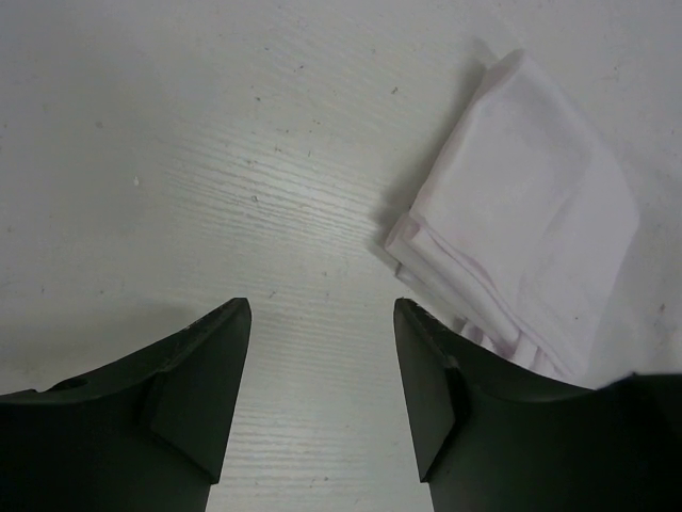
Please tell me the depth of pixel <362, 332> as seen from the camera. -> 223 mm.
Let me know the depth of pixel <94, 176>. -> 161 mm.
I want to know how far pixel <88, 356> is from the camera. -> 163 mm.
